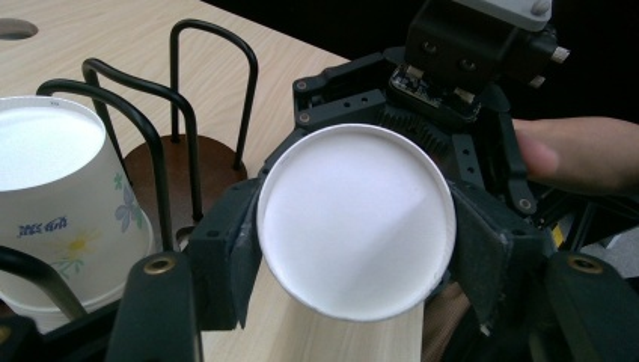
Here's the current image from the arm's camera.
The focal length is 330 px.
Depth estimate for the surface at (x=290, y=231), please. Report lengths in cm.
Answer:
8.7 centimeters
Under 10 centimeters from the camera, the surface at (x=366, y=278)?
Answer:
yes
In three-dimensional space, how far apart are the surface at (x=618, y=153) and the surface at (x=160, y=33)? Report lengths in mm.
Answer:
547 millimeters
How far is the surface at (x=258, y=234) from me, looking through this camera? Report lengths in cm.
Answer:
8.5 centimeters
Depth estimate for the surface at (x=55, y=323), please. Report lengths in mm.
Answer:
164 millimeters
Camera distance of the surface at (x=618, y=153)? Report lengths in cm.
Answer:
30.7 centimeters
